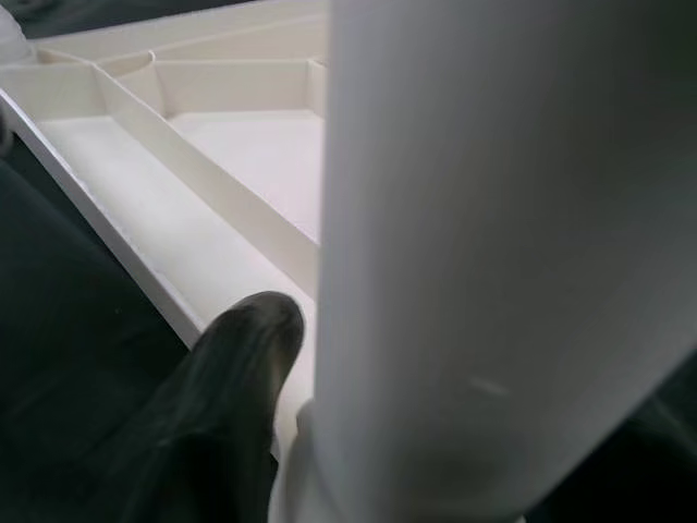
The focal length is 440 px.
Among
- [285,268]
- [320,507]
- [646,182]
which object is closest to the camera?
[320,507]

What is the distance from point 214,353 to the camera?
69mm

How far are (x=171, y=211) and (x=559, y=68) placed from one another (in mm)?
159

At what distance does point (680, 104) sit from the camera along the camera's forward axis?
0.321 feet

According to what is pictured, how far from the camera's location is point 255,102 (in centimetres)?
27.6

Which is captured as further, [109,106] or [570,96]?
[109,106]

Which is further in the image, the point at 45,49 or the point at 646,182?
the point at 45,49

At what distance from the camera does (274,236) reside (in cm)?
16.4

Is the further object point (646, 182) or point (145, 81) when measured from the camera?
point (145, 81)

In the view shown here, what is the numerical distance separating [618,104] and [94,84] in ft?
0.864

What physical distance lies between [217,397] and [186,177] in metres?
0.166

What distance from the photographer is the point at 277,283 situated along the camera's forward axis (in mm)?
157

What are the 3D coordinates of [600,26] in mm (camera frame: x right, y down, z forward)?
(55, -50, 95)

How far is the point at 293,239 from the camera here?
155 mm

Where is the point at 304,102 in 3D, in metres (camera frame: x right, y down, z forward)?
(-0.028, -0.097, 0.279)

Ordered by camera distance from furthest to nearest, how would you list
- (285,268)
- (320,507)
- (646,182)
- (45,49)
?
1. (45,49)
2. (285,268)
3. (646,182)
4. (320,507)

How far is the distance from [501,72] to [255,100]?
0.657 feet

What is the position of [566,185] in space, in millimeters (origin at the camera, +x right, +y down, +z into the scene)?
(52, -16, 104)

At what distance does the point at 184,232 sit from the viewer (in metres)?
0.183

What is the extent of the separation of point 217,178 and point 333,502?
0.147 metres

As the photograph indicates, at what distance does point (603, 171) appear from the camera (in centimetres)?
10.3

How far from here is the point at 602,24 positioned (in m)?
0.095

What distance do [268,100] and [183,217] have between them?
119mm
